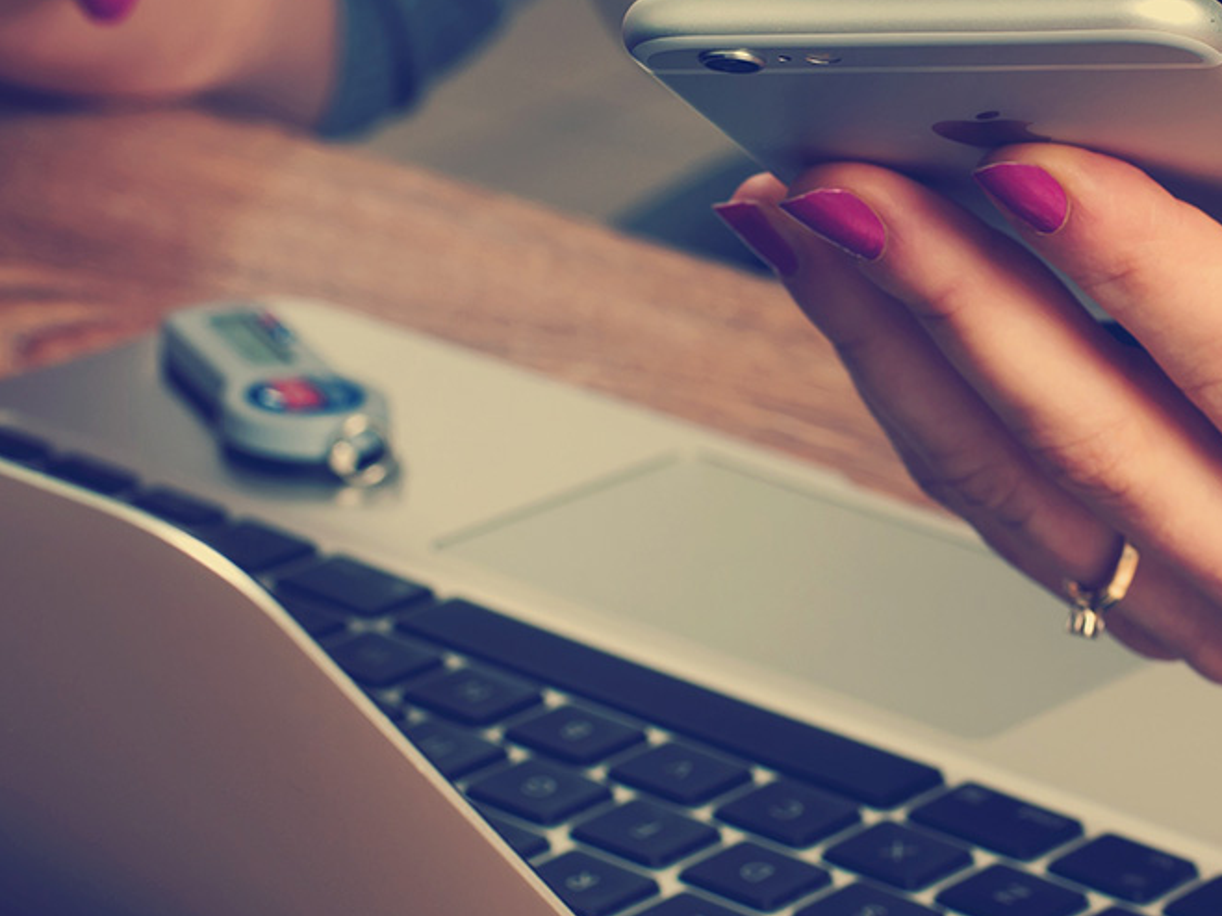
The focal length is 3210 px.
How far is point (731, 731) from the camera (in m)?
0.42
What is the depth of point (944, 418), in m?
0.42
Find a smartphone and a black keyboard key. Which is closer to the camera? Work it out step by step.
Smartphone: pixel (1011, 93), depth: about 35.0 cm
Black keyboard key: pixel (679, 707), depth: about 42.2 cm
Depths: 35.0 < 42.2
Closer: smartphone
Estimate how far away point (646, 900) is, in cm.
38.0
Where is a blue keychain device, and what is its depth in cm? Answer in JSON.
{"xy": [277, 394], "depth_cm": 49.1}
